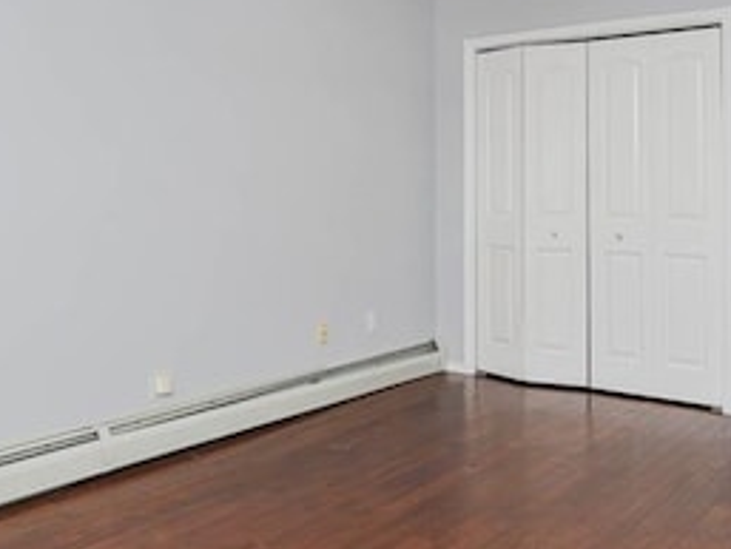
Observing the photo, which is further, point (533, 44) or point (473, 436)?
point (533, 44)

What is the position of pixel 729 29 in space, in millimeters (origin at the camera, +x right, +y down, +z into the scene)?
(1947, -1308, 4553)

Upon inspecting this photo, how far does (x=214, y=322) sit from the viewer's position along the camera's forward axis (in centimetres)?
448

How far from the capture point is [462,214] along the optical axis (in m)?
5.79

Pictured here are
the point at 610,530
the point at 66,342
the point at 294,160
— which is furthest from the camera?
the point at 294,160

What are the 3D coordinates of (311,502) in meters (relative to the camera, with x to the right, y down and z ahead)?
(-0.20, 0.87, 3.63)

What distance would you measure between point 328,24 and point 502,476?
2.64 meters

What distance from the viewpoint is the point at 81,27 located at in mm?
3768

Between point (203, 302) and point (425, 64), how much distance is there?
2291 millimetres

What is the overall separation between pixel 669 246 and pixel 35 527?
3438 mm

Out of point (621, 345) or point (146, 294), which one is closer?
point (146, 294)

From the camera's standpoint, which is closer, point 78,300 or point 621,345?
point 78,300

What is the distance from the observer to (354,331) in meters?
5.31

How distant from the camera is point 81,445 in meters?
3.89

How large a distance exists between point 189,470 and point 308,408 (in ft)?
3.26

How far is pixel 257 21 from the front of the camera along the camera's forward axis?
454 cm

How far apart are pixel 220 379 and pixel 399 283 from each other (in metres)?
1.51

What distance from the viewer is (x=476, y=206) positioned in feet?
18.9

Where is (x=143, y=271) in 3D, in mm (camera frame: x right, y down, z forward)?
(-995, -28, 4132)

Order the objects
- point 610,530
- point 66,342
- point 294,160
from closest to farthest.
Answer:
point 610,530
point 66,342
point 294,160

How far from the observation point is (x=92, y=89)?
3.85 metres

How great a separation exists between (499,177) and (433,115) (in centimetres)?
61

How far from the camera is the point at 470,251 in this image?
5.77 m
